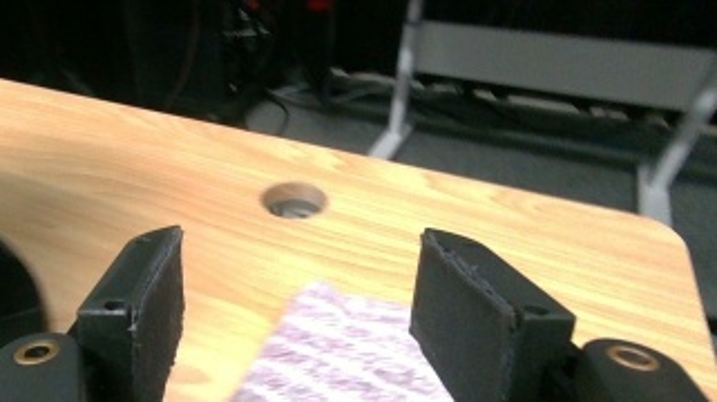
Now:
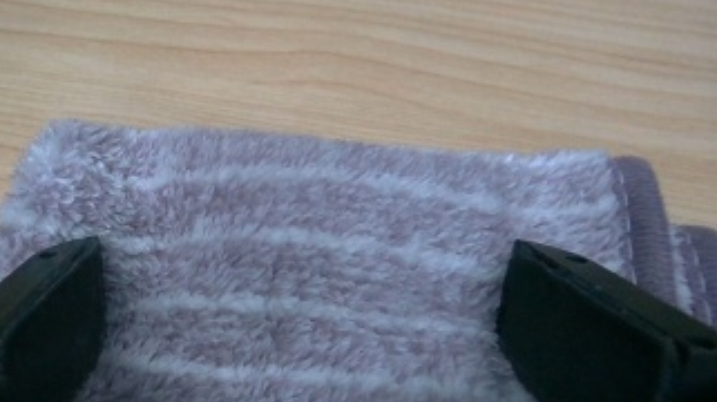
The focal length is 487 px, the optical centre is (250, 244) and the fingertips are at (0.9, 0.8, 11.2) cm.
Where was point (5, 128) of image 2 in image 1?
[268, 285]
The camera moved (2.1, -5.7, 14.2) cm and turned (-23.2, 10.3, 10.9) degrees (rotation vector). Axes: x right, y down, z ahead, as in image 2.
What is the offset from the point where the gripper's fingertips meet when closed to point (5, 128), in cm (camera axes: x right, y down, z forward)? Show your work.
In image 1: (268, 285)
Lens distortion: small
With the camera's turn undone = (268, 285) rotated by (23.2, -10.3, -10.9) degrees = (166, 87)
Shift in x = 166 - 5 = 161 px
Pixels from centre = 166 - 250 = -84 px
Depth = (focal length × move right - pixels from centre × move ahead) / shift = (487 × 2.1 - (-84) × 14.2) / 161 = (1022.7 - (-1192.8)) / 161 = 2215.5 / 161 = 13.8 cm
Right of the camera = (x - centre x) × depth / focal length = (5 - 250) × 13.8 / 487 = -6.9 cm
Down from the camera = (y - centre y) × depth / focal length = (128 - 244) × 13.8 / 487 = -3.3 cm
Offset = (right, down, depth) - fingertips = (-6.9, -3.3, 13.8) - (0.9, 0.8, 11.2) = (-7.8, -4.1, 2.6) cm
If I closed now, would that point be between the fingertips? no
